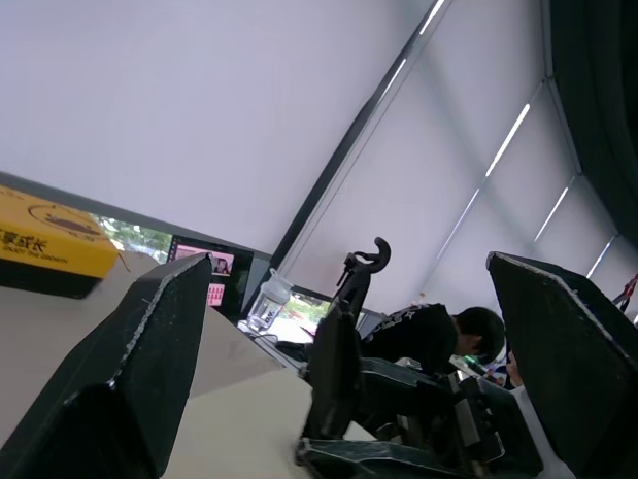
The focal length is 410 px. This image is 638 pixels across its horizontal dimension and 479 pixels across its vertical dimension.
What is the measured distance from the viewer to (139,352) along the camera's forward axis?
63mm

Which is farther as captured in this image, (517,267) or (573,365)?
(517,267)

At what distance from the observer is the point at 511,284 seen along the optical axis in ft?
0.303

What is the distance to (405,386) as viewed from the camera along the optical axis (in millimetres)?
185

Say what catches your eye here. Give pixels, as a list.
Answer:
- person (444, 334)

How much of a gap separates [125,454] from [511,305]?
3.24 inches

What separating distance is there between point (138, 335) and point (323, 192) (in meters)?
1.335

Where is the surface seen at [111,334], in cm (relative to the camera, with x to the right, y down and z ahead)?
(-3.3, 1.5, 6.3)

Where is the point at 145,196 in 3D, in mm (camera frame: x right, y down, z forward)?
(-394, -99, 922)

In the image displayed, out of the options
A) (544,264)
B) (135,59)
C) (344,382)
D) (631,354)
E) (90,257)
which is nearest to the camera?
(631,354)

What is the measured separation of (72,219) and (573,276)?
0.572m

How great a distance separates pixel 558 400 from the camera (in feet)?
0.241

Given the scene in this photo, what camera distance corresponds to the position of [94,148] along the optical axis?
0.797 meters

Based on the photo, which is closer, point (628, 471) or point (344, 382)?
point (628, 471)

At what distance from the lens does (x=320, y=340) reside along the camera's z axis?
171 millimetres

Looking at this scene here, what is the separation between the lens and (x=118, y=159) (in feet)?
2.775

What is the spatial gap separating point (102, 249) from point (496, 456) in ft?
1.555

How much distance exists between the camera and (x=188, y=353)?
8.5 cm
